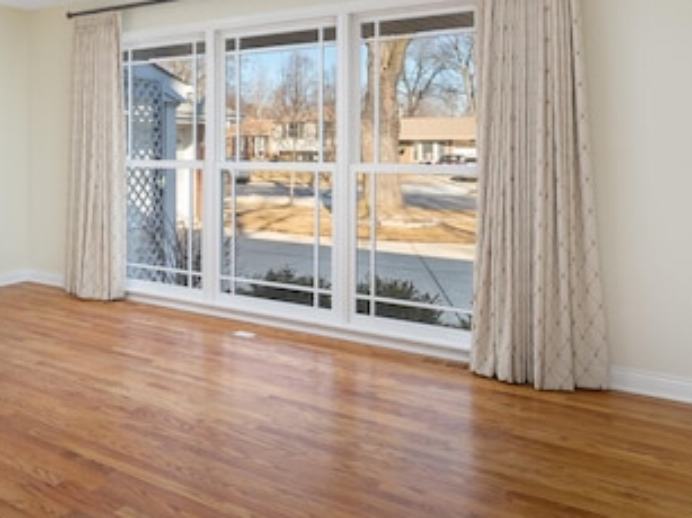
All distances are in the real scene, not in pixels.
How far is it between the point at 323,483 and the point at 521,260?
1.83 meters

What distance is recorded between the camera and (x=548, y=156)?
148 inches

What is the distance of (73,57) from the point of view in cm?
511

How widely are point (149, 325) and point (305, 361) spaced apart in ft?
4.16

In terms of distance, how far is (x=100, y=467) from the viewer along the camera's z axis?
2.58 metres

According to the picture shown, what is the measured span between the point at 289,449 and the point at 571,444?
3.97 ft

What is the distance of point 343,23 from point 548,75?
134 cm

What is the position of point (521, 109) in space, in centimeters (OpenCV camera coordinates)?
(92, -84, 380)

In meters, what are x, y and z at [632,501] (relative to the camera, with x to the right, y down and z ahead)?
(0.97, 0.84, 2.77)

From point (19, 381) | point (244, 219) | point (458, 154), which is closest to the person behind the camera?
point (19, 381)

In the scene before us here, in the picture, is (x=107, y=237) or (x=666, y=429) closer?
(x=666, y=429)

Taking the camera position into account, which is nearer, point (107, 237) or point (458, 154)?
point (458, 154)

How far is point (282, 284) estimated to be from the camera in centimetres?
487

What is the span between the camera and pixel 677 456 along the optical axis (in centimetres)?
319

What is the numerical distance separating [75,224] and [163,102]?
128 cm

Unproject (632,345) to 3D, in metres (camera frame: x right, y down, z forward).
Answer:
(1.42, 0.41, 3.90)

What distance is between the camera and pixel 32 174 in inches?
225

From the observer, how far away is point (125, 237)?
17.3ft

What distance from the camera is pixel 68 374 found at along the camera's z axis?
3.55m

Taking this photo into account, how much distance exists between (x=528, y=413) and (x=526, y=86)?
5.53 feet

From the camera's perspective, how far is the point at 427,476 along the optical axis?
279cm

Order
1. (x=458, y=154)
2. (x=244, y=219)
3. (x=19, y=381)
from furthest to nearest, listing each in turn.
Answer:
1. (x=244, y=219)
2. (x=458, y=154)
3. (x=19, y=381)
